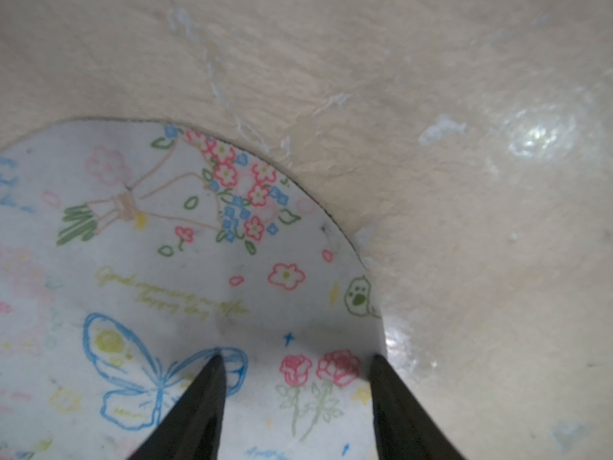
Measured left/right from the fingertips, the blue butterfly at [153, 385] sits 5 cm left.
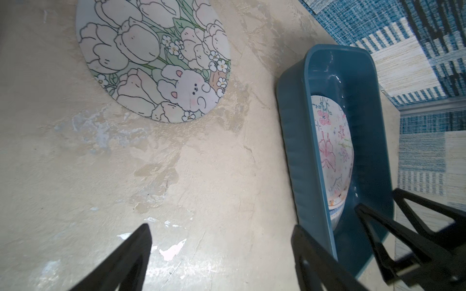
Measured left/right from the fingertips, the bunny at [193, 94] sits 4 cm left.
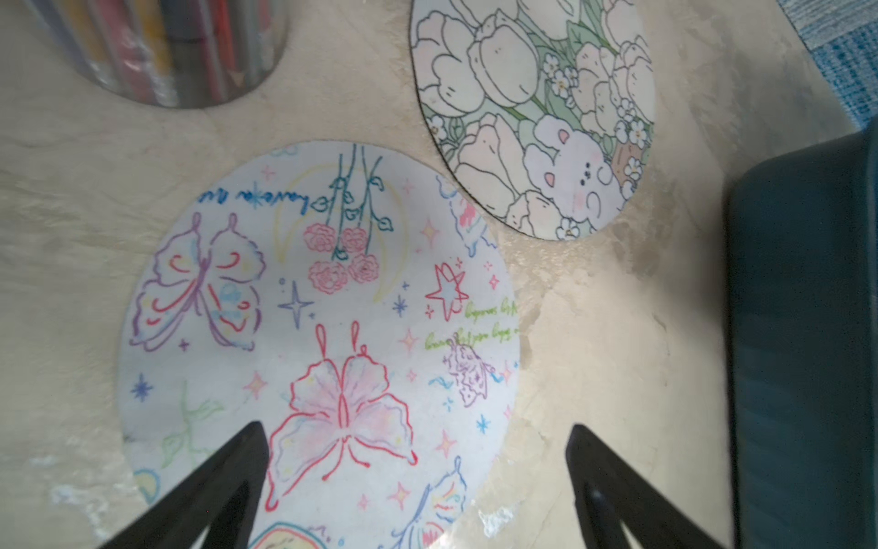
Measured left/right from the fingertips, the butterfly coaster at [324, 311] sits 4 cm left.
